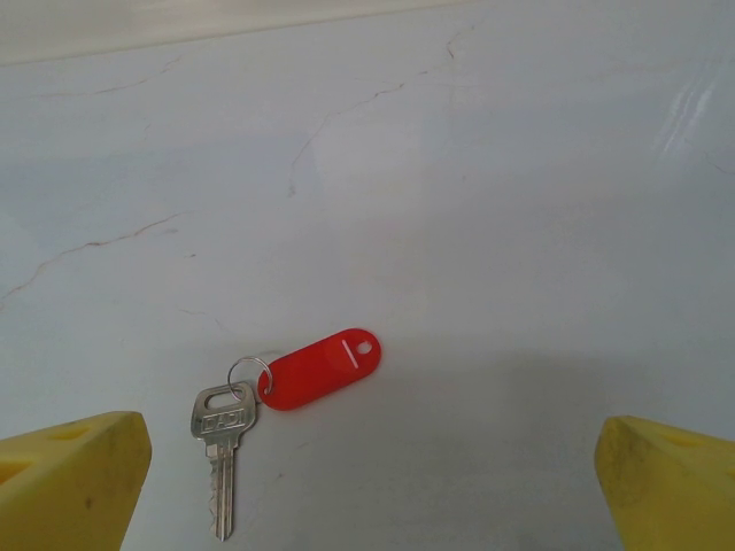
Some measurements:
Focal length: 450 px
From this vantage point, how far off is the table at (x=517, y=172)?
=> 22.9 centimetres
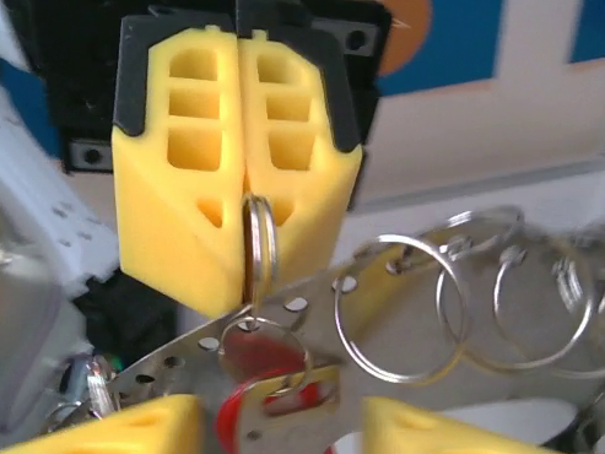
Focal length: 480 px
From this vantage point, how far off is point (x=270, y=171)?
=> 9.3 centimetres
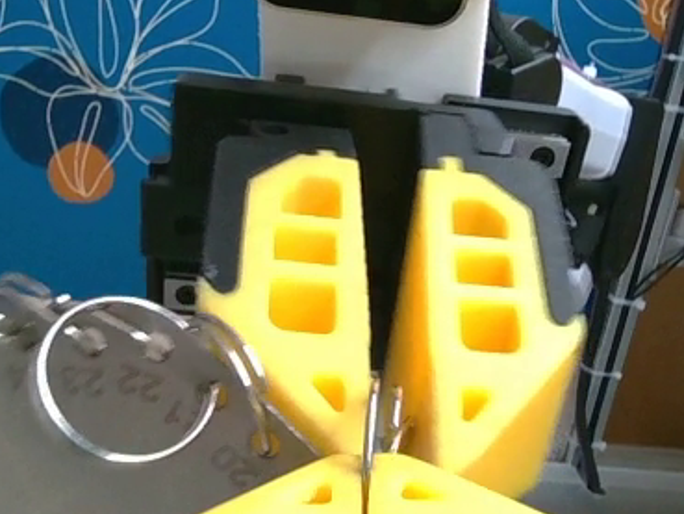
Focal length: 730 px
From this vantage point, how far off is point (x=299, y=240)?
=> 12.4 centimetres
